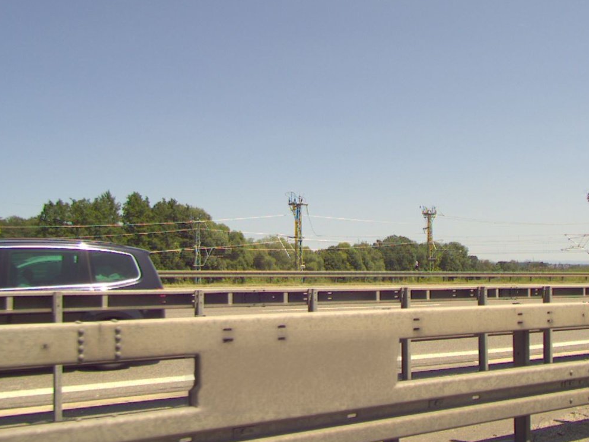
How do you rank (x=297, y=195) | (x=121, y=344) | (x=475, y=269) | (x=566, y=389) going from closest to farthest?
(x=121, y=344) → (x=566, y=389) → (x=475, y=269) → (x=297, y=195)

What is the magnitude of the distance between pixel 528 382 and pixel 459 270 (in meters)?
33.5

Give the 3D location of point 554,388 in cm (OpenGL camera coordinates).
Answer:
(190, -117, -418)

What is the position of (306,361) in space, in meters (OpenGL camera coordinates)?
(0.15, -1.50, -6.41)

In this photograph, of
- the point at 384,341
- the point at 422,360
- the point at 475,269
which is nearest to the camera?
the point at 384,341

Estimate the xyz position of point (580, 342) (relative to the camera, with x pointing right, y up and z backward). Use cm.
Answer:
(530, -215, -1061)

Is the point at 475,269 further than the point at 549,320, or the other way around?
the point at 475,269

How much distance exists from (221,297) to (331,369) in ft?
7.60

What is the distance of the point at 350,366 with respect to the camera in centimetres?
796

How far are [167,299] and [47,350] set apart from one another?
3.16 meters

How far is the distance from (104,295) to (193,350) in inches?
111

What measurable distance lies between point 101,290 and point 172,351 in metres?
2.72

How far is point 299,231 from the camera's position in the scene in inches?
2397

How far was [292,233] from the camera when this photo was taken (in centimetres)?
6066

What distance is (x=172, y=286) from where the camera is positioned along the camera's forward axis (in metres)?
5.85

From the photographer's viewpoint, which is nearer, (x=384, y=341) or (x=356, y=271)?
(x=384, y=341)

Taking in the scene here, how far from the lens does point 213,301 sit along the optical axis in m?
5.95

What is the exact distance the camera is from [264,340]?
10.6ft

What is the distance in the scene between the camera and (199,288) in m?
5.87

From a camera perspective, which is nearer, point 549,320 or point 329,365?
point 549,320

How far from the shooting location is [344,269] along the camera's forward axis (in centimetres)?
3219

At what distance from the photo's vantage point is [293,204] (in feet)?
199

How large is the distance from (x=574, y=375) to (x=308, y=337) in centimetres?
231
